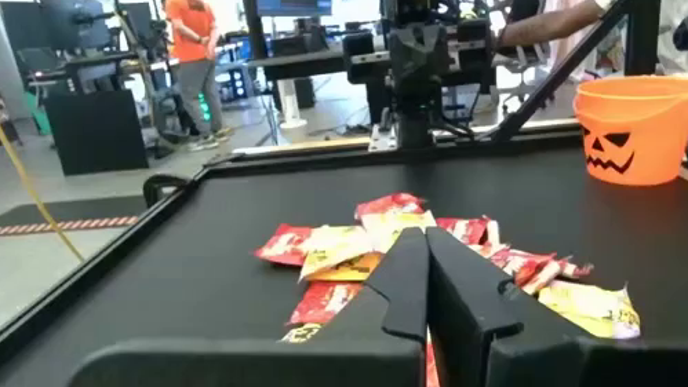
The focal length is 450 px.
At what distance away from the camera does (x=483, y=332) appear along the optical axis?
61mm

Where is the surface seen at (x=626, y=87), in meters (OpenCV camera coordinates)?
(0.412, -0.155, 0.608)

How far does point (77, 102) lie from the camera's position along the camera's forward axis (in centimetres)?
386.8

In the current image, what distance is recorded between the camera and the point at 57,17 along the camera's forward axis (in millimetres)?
3975

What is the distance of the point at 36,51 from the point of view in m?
4.07

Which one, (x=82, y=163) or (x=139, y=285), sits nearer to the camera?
(x=139, y=285)

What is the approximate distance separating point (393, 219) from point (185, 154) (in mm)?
3633

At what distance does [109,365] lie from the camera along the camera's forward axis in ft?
0.12

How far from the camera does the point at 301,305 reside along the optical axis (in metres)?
0.40

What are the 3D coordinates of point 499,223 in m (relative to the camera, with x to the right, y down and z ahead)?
(0.174, 0.034, 0.487)

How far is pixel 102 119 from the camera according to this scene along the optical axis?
3.91 metres

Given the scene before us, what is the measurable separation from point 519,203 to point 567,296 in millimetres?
205

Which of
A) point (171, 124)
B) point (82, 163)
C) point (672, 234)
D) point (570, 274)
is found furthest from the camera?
point (171, 124)

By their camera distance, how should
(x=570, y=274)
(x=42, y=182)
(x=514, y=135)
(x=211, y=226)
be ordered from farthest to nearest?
(x=42, y=182)
(x=514, y=135)
(x=211, y=226)
(x=570, y=274)

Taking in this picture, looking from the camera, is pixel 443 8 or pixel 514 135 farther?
pixel 514 135

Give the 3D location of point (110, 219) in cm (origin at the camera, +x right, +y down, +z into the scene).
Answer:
(-138.6, 15.3, 280.4)

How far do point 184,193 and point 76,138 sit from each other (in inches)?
152.25

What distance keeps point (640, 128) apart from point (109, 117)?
415.2 cm

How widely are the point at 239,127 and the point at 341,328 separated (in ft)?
14.56

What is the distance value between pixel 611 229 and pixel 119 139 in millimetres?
4181

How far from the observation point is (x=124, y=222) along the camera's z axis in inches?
107.55

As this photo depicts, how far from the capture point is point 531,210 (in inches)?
19.77
